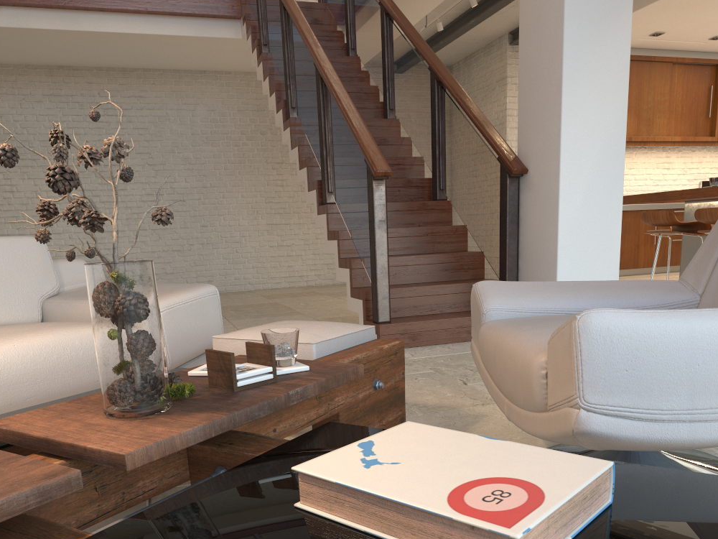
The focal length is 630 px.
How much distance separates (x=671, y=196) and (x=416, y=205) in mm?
2038

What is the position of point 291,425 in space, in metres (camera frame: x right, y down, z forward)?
(-0.17, 0.38, 1.51)

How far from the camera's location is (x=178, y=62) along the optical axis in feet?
27.4

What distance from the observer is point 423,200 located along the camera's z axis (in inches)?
205

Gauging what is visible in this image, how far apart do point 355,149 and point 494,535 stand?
3.71 m

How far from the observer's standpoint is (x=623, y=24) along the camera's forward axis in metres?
3.80

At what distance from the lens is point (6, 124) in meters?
8.04

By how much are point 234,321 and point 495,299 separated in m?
3.90

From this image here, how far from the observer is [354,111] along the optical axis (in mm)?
4220

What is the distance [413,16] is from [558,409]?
6462 millimetres

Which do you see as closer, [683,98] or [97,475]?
[97,475]

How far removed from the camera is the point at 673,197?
510 centimetres

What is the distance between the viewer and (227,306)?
22.6ft

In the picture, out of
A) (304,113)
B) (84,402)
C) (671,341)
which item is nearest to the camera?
(671,341)

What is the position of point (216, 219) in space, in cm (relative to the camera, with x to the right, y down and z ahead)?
(-195, -66, 885)

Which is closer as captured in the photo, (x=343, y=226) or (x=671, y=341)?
(x=671, y=341)

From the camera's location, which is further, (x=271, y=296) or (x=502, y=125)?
(x=502, y=125)

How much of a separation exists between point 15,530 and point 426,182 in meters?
4.60

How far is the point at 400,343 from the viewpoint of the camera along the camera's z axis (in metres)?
1.99

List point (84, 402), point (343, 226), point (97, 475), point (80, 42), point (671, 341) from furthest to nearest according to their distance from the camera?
1. point (80, 42)
2. point (343, 226)
3. point (84, 402)
4. point (671, 341)
5. point (97, 475)

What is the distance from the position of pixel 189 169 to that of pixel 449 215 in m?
4.84

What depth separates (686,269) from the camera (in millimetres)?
1977

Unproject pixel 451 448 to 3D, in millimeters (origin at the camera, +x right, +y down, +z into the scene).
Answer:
(128, 242, 831)
